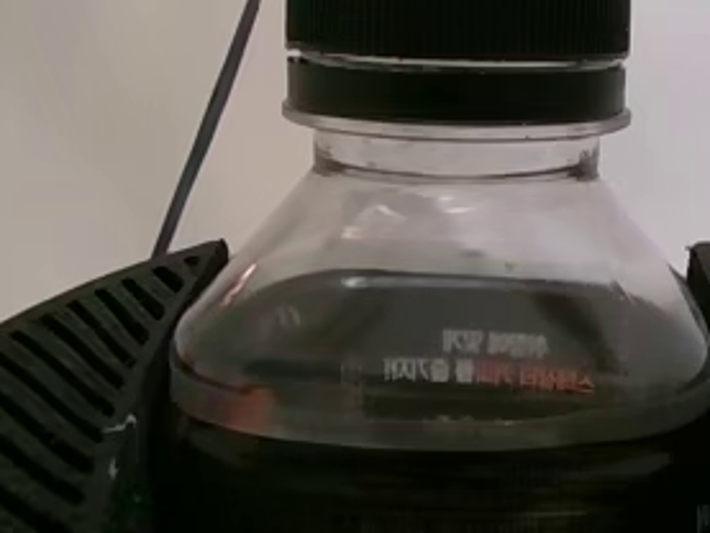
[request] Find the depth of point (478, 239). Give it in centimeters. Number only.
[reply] 10.0
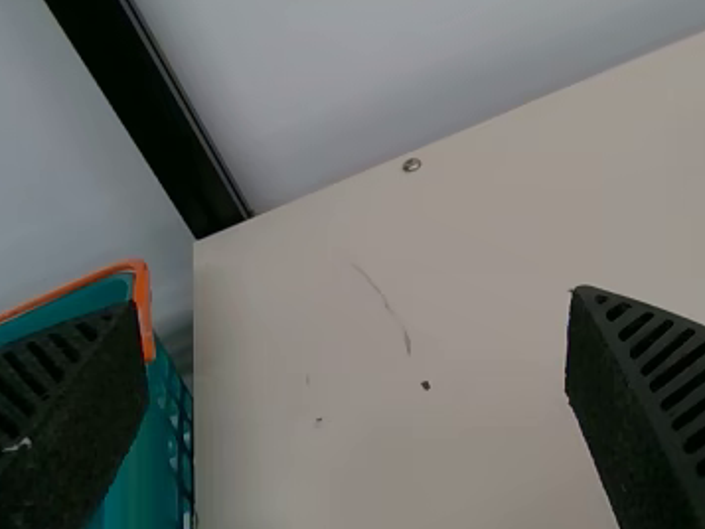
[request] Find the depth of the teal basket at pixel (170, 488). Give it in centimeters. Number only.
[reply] 36.3
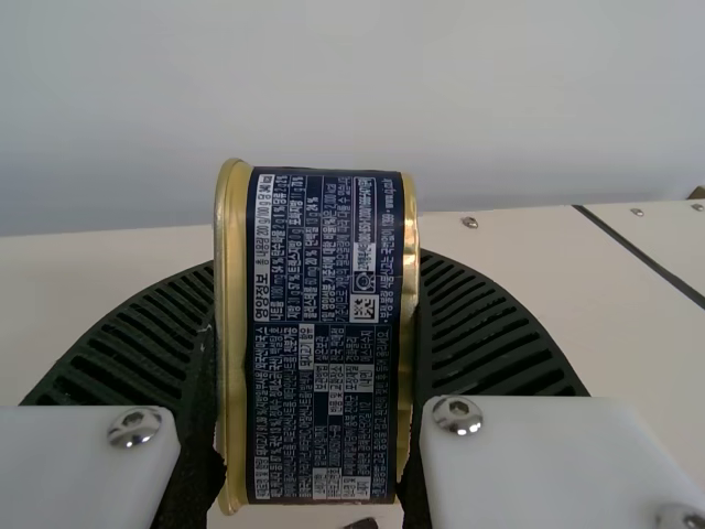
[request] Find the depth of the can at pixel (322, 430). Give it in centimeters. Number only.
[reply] 10.2
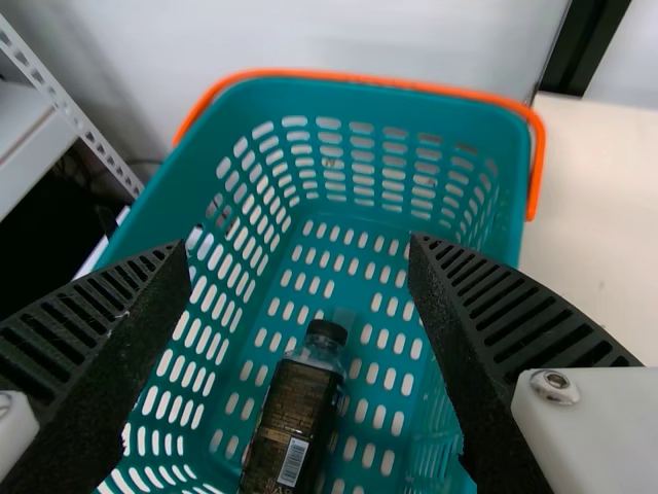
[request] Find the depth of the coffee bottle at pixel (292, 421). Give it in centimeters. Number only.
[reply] 33.3
